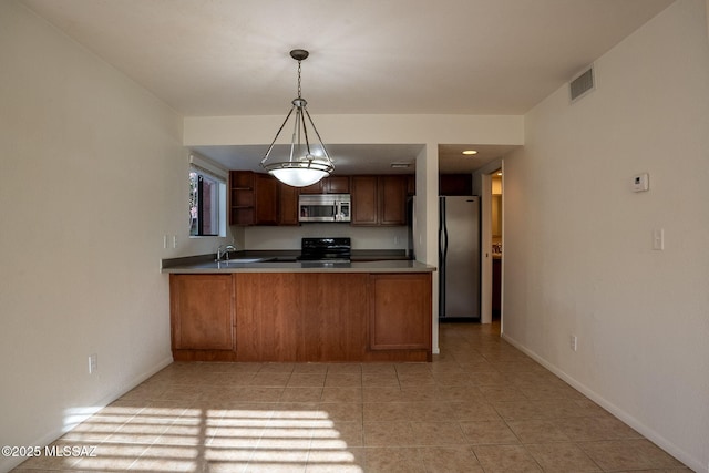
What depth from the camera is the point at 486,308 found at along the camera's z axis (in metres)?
5.02

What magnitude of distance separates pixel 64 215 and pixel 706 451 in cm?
364

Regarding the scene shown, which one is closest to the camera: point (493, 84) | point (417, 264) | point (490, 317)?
point (493, 84)

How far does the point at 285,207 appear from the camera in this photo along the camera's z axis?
18.2ft

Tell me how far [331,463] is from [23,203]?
6.94 ft

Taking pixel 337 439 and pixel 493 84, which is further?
pixel 493 84

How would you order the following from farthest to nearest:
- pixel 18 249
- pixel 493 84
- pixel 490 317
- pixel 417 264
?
pixel 490 317
pixel 417 264
pixel 493 84
pixel 18 249

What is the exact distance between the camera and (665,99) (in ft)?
6.50

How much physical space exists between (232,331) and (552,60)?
11.2 ft

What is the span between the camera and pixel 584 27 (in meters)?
2.14

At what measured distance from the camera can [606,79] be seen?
2.45 meters

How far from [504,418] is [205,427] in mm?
1885

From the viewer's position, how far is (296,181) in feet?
8.35

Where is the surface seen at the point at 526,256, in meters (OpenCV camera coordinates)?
(1.71, 0.20, 3.62)

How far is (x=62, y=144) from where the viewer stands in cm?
219

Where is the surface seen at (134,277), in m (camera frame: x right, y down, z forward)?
(-1.74, 0.33, 2.90)

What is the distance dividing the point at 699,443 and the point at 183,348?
3725 mm

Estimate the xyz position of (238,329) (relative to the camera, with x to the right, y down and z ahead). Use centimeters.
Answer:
(-109, 88, 345)

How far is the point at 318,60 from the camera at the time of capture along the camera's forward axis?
2.53 m

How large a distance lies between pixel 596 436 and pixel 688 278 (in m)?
1.03

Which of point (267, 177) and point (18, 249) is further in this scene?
point (267, 177)

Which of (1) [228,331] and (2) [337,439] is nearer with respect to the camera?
(2) [337,439]

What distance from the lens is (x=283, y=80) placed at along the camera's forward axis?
2.84 m
